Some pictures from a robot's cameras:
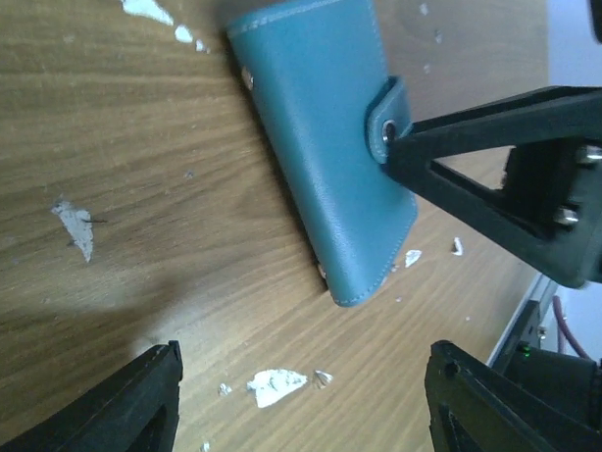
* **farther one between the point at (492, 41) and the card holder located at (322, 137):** point at (492, 41)
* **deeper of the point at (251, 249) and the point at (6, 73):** point at (251, 249)
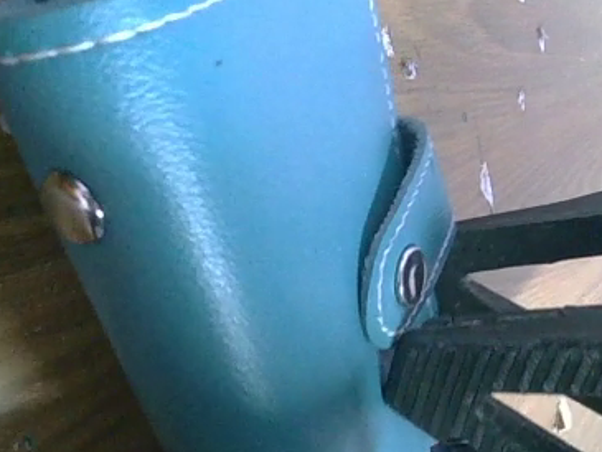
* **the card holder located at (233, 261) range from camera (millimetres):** 70
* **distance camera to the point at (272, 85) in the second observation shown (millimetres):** 74
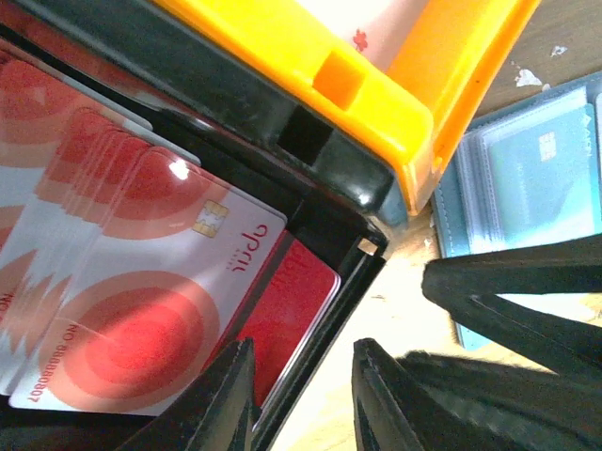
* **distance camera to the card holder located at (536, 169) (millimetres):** 151
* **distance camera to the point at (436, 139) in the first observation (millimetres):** 137
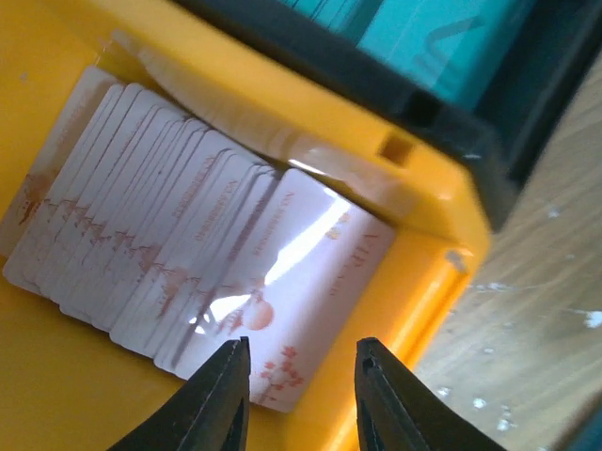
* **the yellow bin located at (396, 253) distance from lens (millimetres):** 142
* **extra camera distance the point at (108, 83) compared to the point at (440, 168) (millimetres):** 63
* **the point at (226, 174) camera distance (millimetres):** 137
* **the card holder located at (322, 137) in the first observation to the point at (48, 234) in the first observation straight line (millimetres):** 80
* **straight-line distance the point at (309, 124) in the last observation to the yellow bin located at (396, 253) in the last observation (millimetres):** 77
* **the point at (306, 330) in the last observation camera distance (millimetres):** 148
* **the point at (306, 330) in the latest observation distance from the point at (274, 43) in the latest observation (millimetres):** 107
